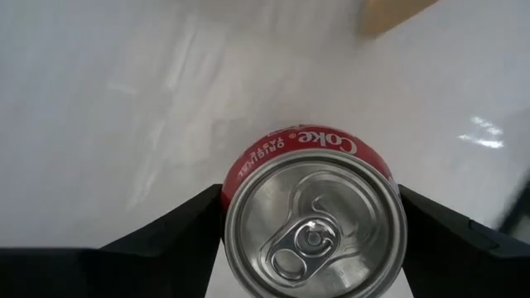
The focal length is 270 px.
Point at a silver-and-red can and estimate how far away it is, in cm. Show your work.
Location: (315, 228)
Endpoints: (225, 211), (402, 211)
Span in pixels = 402 - 225 = 177 px
Real span ≈ 5.5 cm
Distance = focal length × real span / span in pixels = 270 × 5.5 / 177 = 8.4 cm
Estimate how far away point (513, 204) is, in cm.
23.5
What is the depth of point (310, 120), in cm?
22.0
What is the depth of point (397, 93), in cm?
22.1
